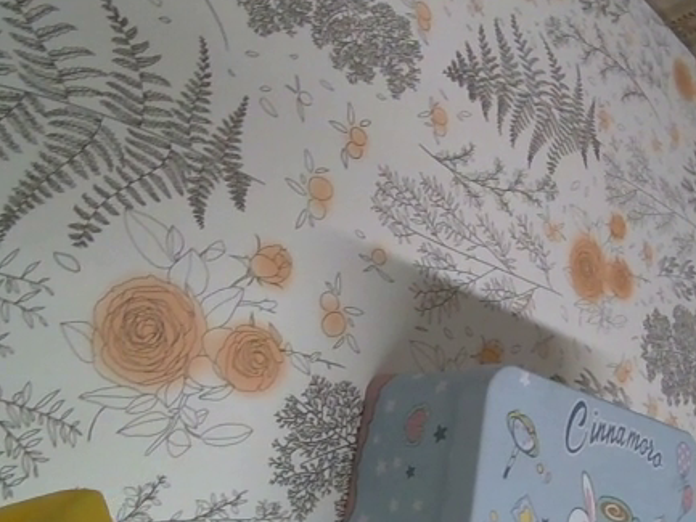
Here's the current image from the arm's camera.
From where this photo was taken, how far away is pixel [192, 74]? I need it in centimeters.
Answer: Pixel [192, 74] sits about 25.9 centimeters away.
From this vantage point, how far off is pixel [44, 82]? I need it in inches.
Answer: Close to 8.9 inches.
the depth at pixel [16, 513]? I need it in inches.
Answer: Around 3.4 inches.
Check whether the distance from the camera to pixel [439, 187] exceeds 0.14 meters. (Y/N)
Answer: Y.
